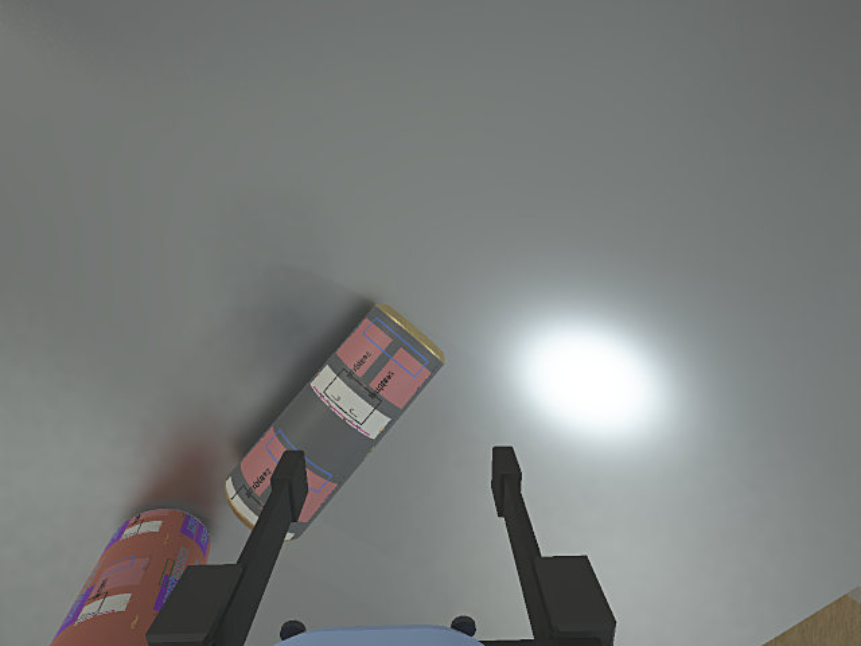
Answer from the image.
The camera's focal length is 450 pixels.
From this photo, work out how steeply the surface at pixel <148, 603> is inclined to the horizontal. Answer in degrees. 90
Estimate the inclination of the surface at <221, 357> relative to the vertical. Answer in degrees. 90
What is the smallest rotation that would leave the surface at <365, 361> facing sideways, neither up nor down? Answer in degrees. 51
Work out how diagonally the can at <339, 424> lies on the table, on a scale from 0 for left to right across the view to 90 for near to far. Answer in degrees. 47
